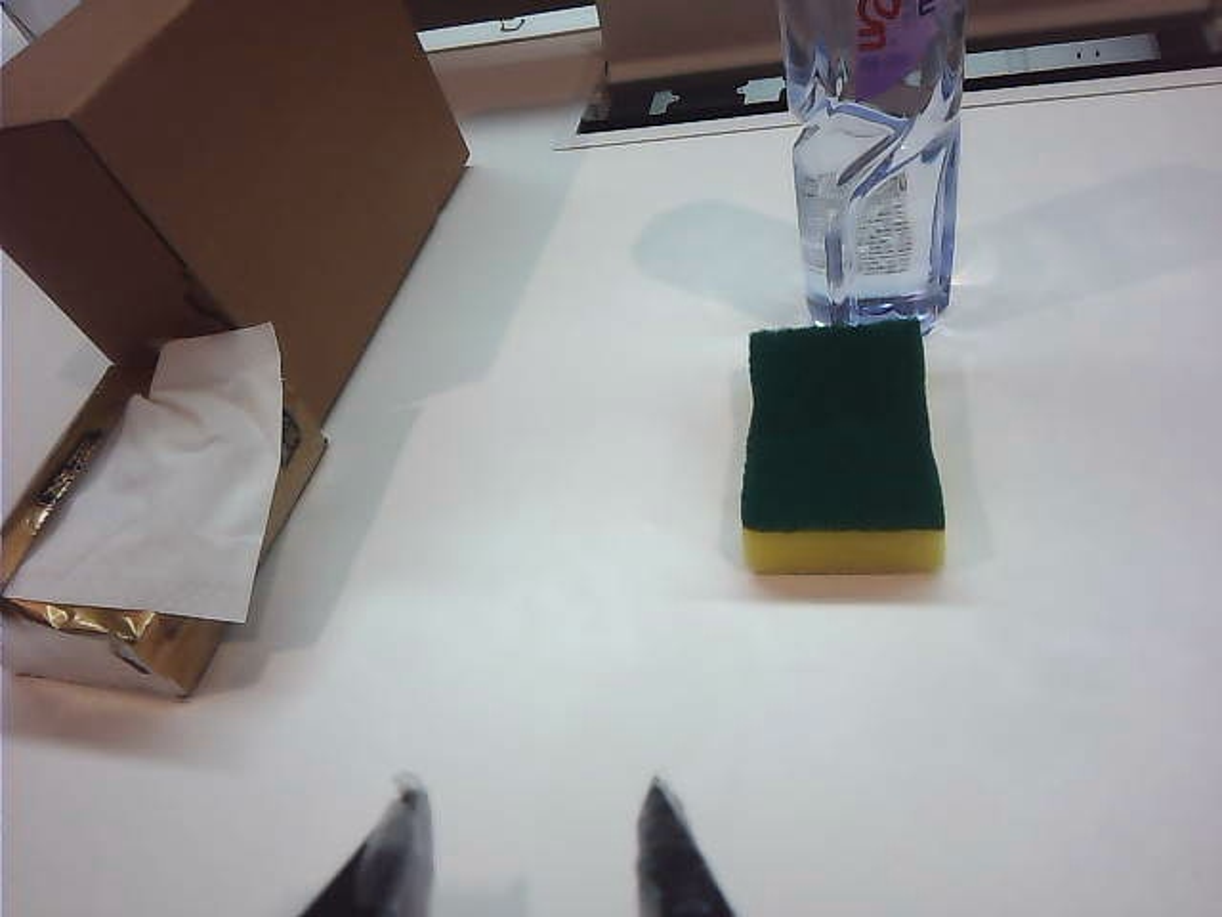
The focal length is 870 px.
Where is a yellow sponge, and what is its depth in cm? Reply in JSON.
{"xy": [842, 449], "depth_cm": 32.2}
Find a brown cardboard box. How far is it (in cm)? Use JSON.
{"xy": [249, 172], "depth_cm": 38.6}
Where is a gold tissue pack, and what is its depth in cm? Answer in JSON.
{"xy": [163, 516], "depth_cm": 34.2}
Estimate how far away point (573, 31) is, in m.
0.66
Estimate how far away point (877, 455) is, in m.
0.32
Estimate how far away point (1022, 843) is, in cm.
25.2
